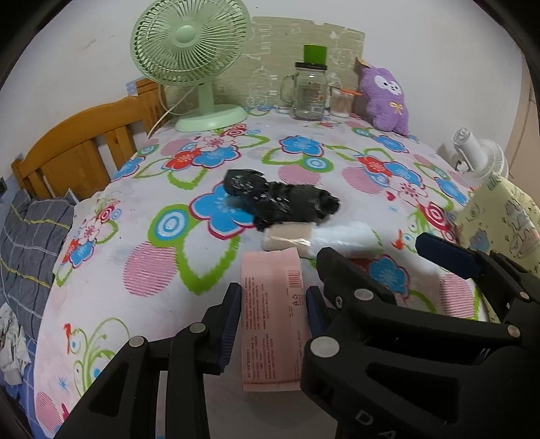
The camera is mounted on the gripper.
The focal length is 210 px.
Point (306, 146) appears at a camera distance of 0.319 metres.
Measured from the camera, point (157, 146) sits behind point (114, 347) by 0.230 metres.
Point (193, 352) lies at roughly 0.063 metres from the camera.
Seen from the camera, point (158, 291) lies at a depth of 0.146 metres.
Measured in 3D, the distance from point (217, 60) to point (306, 146) is 0.234 metres.
